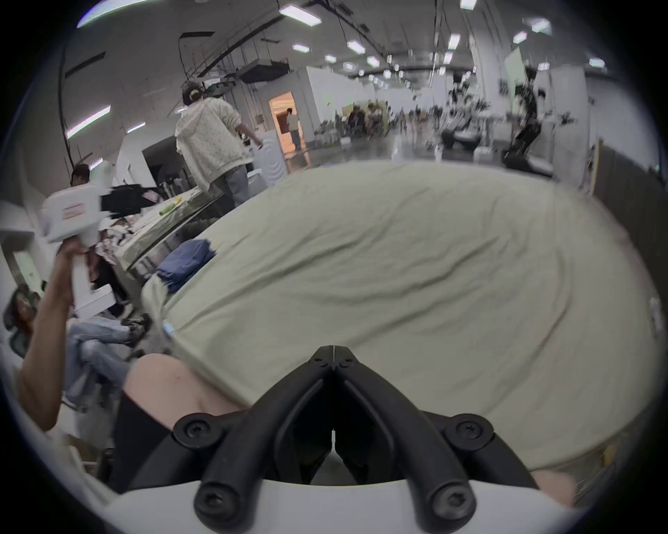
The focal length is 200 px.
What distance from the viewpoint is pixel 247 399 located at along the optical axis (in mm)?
210

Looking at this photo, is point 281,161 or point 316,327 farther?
point 281,161

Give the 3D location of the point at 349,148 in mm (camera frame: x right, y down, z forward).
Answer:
(404, -3079, 4530)

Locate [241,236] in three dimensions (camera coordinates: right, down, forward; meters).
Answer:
(-0.297, -0.101, 0.592)

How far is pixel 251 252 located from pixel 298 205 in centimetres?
27.3

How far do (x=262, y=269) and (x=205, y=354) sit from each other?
0.215m

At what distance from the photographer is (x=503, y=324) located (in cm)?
20.7

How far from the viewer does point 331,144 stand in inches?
222.63

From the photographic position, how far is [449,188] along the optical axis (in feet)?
1.851

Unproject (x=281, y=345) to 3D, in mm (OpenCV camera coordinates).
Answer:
(-77, 114, 269)

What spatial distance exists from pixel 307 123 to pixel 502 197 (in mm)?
7540

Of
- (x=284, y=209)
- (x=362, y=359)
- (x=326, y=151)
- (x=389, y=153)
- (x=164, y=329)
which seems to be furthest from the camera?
(x=326, y=151)

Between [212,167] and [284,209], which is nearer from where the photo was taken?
[284,209]

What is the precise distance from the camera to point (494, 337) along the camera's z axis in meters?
0.200

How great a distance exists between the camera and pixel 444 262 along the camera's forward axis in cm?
32.3

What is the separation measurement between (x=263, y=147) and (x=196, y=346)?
9.202 ft

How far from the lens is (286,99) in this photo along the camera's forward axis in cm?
545.4

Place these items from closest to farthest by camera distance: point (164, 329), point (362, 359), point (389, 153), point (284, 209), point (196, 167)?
point (362, 359) < point (164, 329) < point (284, 209) < point (196, 167) < point (389, 153)

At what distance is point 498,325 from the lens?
20.9 centimetres

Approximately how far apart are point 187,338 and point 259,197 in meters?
0.791

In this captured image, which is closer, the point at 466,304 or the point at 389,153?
the point at 466,304

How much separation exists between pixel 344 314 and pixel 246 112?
27.594 ft

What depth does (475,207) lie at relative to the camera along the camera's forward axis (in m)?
0.446
